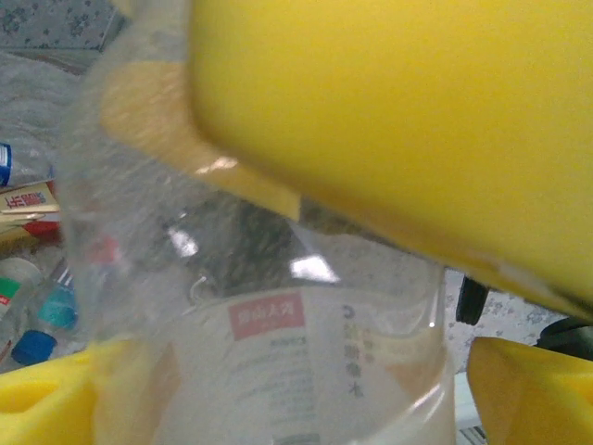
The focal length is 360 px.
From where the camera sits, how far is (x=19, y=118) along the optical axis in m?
0.508

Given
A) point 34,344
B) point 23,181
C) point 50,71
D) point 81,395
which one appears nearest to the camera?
point 81,395

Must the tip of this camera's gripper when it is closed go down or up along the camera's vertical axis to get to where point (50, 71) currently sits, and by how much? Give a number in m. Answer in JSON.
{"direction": "up", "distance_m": 0.284}

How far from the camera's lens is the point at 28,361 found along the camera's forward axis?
33.7cm

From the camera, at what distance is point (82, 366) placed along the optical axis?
0.076m

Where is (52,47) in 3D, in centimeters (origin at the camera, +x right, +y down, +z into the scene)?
(-44.6, -31.4, 64.4)

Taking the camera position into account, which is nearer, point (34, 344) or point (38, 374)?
point (38, 374)

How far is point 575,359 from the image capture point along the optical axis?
7.6 cm

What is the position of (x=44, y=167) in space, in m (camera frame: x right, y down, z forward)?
(-0.350, -0.076, 0.492)

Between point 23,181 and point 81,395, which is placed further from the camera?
point 23,181

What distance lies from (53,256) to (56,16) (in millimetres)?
438

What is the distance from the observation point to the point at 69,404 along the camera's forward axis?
0.063 m

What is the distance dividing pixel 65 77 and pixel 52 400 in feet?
2.314

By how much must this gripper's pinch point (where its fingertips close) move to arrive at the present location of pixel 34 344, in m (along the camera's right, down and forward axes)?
(-0.252, 0.079, 0.246)

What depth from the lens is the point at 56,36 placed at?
25.00 inches

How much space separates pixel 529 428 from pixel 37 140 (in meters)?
0.623

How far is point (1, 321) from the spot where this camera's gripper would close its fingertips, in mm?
407

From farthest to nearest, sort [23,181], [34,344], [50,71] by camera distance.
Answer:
[50,71] > [23,181] > [34,344]

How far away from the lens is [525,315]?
0.681 m

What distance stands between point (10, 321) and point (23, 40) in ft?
1.605

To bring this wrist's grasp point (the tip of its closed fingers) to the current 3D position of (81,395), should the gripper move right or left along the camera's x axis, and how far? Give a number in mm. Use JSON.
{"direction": "left", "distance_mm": 42}

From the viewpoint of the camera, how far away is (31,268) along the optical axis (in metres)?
0.381

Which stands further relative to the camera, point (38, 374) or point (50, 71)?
point (50, 71)

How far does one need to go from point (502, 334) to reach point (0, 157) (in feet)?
2.771

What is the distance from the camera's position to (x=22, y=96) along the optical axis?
53.0cm

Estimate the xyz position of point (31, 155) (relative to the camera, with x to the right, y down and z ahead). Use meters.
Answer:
(-0.366, -0.092, 0.489)

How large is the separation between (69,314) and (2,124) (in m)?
0.289
